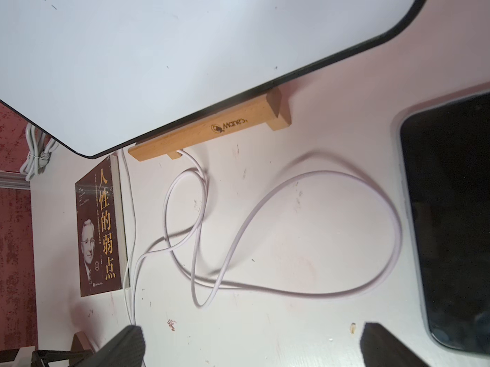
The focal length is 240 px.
The distance from the fingertips to the book is forty centimetres.
The forward offset of the whiteboard at (110, 71) from the gripper's fingertips along the gripper's pointing direction is seventeen centimetres.
In the wrist camera view, aligning the jaws with the whiteboard at (110, 71) takes a move of twelve centimetres left and nine centimetres up.
